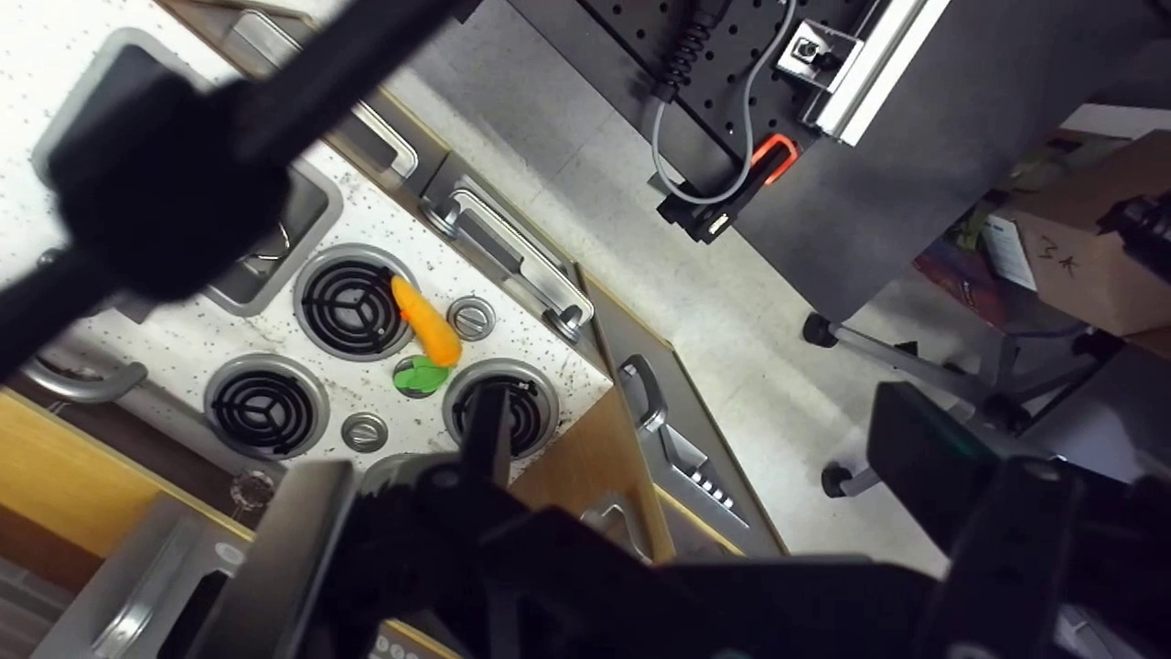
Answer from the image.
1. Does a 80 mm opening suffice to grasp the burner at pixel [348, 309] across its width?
No
